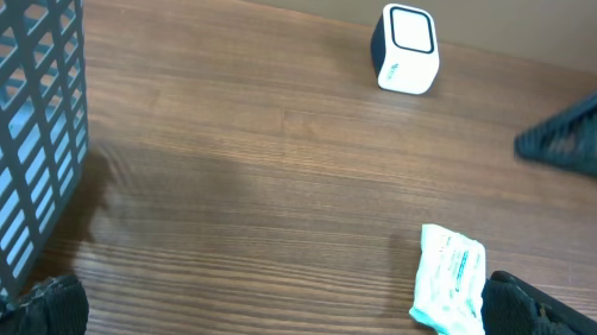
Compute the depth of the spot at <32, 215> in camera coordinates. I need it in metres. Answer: Approx. 0.275 metres
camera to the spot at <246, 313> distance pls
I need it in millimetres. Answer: Approx. 340 millimetres
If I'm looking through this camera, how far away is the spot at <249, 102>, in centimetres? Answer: Approx. 51.5 centimetres
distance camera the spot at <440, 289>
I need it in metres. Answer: Approx. 0.372 metres
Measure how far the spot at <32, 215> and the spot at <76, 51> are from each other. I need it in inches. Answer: Approx. 4.9 inches
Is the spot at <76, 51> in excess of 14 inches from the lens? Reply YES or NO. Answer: NO
